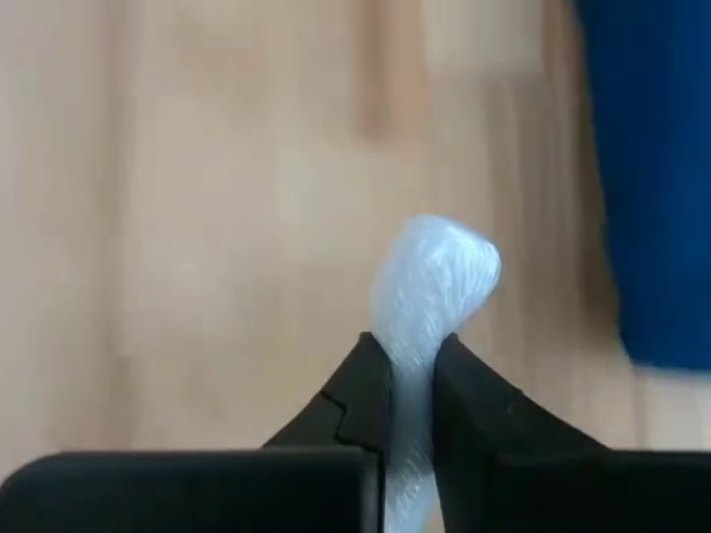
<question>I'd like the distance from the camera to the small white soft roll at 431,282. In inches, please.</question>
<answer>roughly 4.3 in</answer>
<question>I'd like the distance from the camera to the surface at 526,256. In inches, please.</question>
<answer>roughly 6.0 in</answer>
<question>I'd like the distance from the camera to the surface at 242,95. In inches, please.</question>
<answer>roughly 5.8 in</answer>
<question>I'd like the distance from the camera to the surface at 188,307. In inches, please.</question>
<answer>roughly 5.6 in</answer>
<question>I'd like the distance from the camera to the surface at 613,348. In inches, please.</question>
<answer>roughly 6.1 in</answer>
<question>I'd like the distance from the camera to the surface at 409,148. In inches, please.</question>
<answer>roughly 6.0 in</answer>
